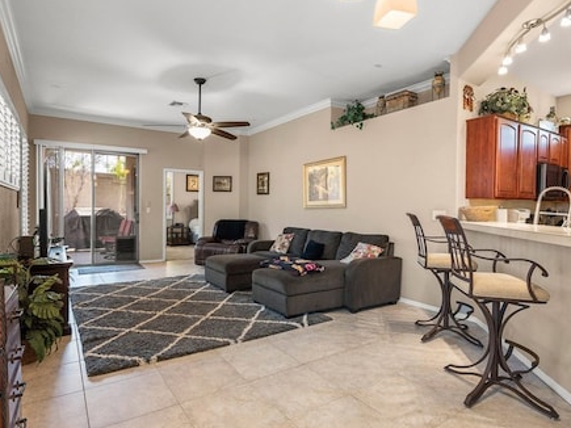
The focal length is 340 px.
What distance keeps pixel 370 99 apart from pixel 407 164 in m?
1.52

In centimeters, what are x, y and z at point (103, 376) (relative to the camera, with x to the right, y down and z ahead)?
(-134, 118, 242)

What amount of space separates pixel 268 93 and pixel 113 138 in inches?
137

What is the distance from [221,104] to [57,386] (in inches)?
188

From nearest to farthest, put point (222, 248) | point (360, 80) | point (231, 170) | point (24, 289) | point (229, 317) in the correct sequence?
1. point (24, 289)
2. point (229, 317)
3. point (360, 80)
4. point (222, 248)
5. point (231, 170)

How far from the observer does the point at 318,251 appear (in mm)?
5170

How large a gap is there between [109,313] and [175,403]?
2.02 metres

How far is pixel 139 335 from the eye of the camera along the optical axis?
10.2ft

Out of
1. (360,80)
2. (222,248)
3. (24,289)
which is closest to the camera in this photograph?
(24,289)

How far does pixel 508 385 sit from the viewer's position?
7.63 feet

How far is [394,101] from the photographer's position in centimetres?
475

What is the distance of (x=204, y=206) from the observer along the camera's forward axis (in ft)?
24.9

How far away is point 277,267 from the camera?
13.8 ft

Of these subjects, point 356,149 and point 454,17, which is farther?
point 356,149

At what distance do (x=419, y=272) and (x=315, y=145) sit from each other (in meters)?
2.79

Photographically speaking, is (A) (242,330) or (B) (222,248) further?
(B) (222,248)

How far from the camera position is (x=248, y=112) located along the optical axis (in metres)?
6.45

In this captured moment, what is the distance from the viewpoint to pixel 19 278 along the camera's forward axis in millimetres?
2406

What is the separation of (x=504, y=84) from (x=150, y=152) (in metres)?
6.22

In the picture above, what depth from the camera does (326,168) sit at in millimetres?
5744

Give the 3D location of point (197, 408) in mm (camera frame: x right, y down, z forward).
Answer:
(-549, 1203, 2081)

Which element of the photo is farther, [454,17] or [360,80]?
[360,80]

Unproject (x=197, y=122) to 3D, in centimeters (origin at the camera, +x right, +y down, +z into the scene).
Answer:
(-119, -122, 450)
